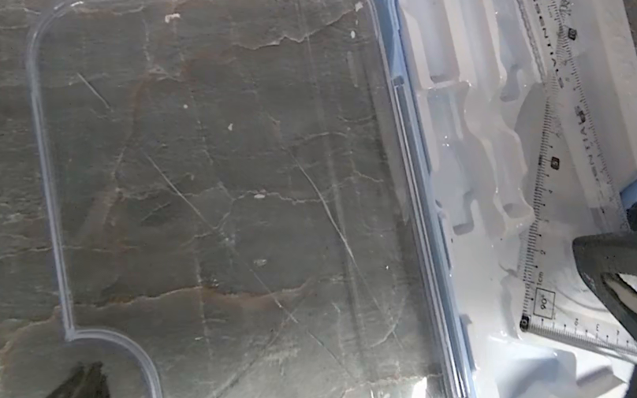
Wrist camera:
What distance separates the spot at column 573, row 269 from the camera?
~0.184 meters.
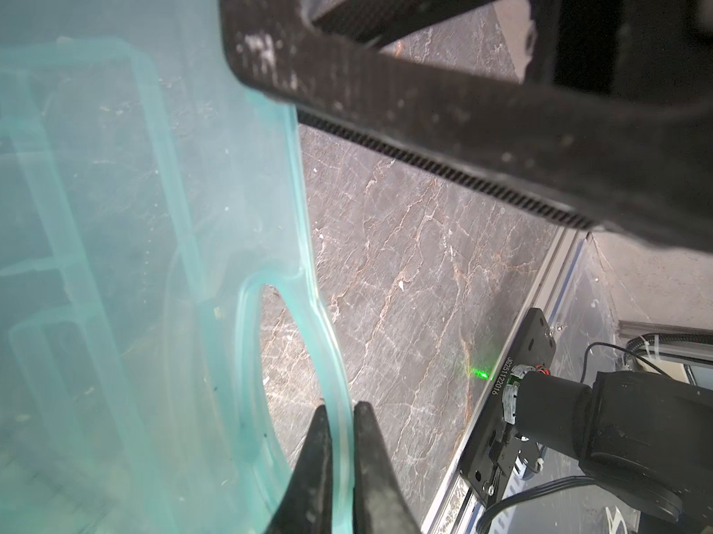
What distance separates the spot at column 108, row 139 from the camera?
~0.119 meters.
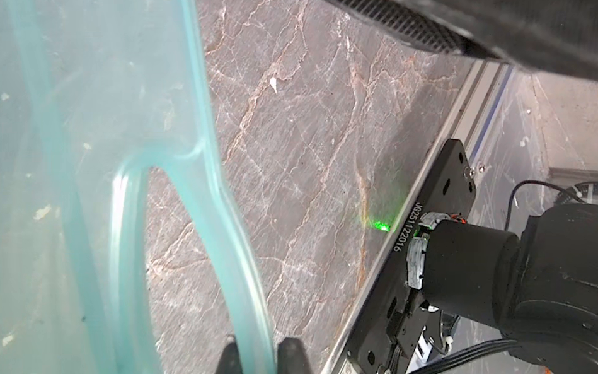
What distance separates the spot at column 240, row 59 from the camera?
~0.198 meters.
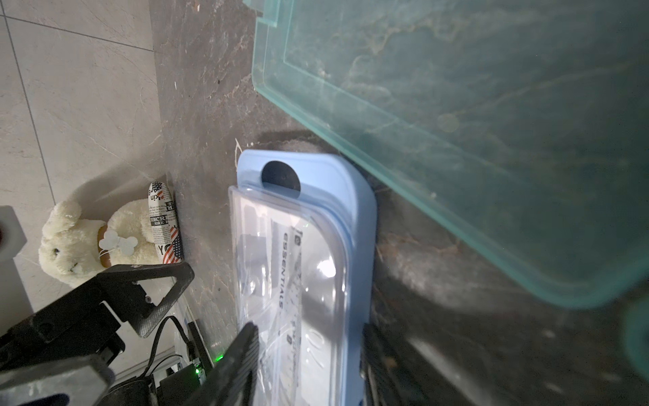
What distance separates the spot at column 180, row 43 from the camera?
~0.258 meters.
